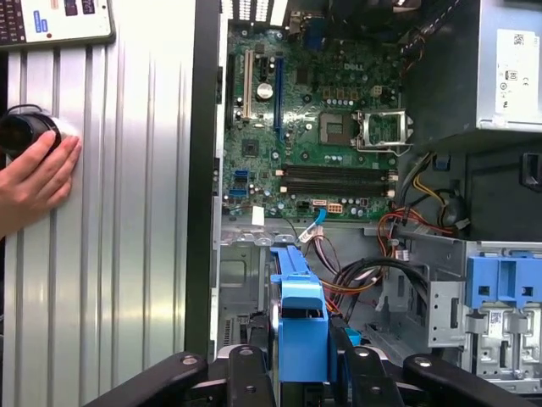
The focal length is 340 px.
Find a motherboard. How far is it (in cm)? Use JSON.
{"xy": [300, 92], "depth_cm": 45.1}
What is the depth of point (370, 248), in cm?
47.1
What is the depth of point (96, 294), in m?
0.44
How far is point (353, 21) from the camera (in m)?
0.37
